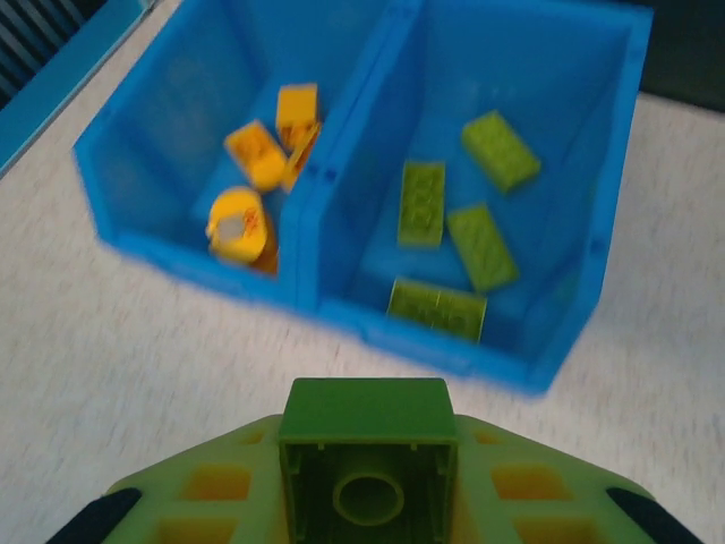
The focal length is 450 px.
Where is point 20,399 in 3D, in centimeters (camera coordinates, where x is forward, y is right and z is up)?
(32.3, -25.3, -9.1)

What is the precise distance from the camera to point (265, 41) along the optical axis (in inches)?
15.22

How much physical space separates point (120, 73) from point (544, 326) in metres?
0.470

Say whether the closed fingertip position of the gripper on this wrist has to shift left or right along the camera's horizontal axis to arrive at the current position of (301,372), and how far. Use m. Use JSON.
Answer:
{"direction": "left", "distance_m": 0.046}

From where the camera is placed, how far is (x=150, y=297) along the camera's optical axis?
1.140ft

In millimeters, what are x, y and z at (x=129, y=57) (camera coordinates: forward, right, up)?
(459, -245, 229)

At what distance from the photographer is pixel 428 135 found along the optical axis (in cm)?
38.1

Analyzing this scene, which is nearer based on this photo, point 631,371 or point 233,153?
point 631,371

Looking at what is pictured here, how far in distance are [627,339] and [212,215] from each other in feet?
1.017

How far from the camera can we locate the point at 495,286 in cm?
31.9

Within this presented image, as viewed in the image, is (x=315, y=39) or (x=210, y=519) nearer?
(x=210, y=519)

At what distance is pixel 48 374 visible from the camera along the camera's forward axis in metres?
0.329

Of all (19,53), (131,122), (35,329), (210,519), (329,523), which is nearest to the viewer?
(210,519)

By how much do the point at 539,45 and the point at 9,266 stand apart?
45.0 cm

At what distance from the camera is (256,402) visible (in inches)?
12.18

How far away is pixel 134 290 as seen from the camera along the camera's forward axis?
1.153ft

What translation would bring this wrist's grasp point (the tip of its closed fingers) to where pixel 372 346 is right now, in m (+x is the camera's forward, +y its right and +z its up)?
(0.196, 0.004, -0.011)

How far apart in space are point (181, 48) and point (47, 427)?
0.287m

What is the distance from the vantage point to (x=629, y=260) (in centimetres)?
32.9

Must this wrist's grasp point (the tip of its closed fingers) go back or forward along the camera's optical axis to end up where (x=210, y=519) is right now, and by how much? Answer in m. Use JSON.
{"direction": "back", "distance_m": 0.036}

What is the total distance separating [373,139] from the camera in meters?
0.280

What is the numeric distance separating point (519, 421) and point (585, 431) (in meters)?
0.042

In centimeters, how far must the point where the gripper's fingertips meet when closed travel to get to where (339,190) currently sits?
17.7

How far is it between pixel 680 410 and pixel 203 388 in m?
0.323

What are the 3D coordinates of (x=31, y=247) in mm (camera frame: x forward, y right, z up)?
(375, -285, 25)

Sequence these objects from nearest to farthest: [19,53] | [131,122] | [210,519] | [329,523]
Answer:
[210,519] < [329,523] < [131,122] < [19,53]

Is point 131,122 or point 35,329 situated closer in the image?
point 131,122
